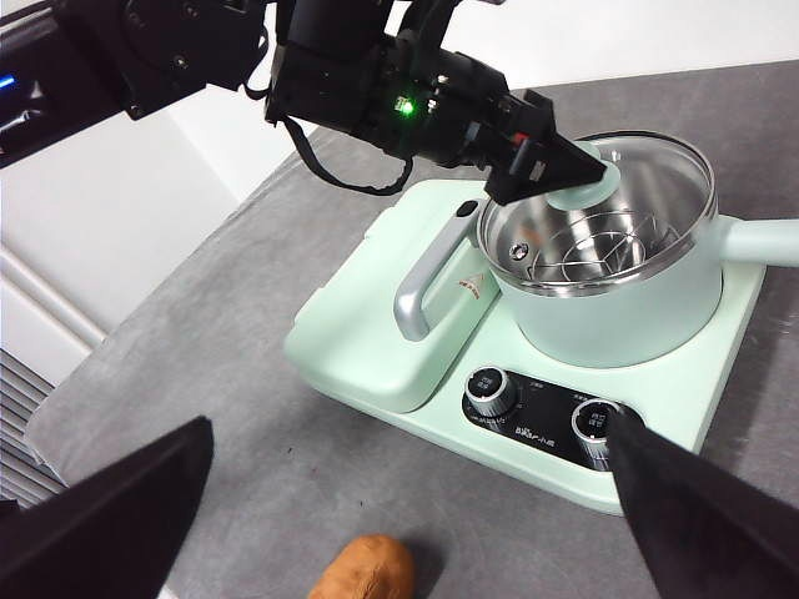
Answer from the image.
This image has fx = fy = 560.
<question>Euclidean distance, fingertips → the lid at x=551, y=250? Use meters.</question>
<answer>about 0.298 m</answer>
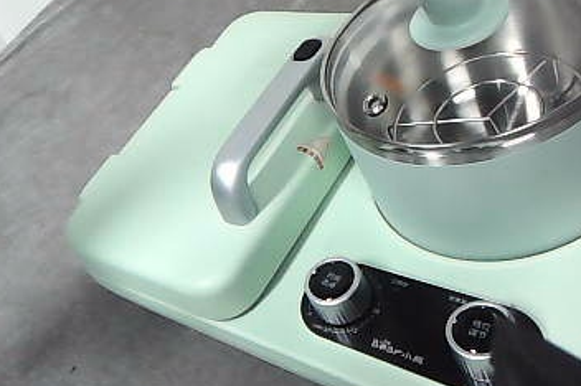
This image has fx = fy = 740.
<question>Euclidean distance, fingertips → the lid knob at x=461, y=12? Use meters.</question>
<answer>about 0.288 m</answer>
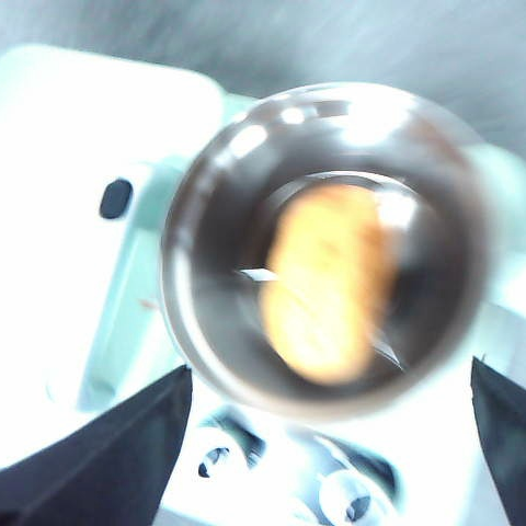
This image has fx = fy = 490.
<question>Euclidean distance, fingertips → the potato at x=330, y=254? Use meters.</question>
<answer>about 0.098 m</answer>
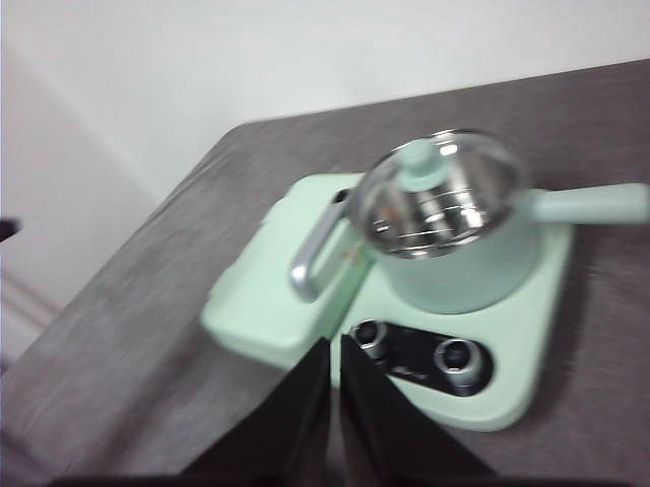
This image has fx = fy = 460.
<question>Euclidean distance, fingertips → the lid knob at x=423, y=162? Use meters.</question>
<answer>about 0.285 m</answer>
